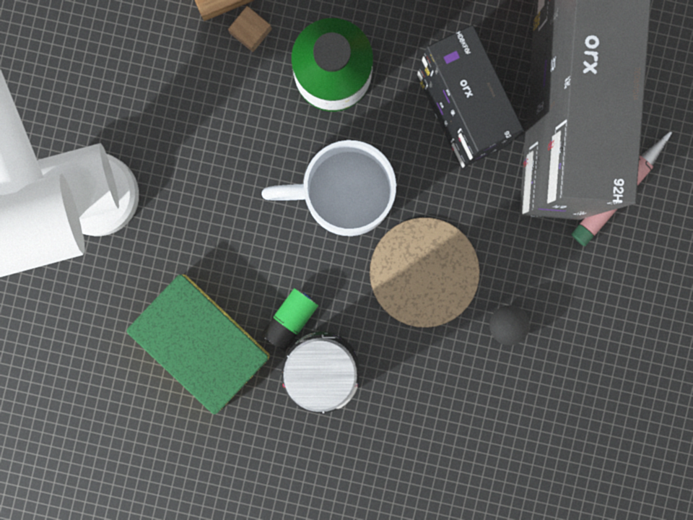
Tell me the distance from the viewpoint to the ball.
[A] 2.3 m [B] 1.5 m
B
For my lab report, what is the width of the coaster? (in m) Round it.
0.1 m
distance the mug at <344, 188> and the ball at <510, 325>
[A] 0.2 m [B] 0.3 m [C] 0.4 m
A
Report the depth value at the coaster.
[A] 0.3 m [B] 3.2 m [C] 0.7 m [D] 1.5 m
D
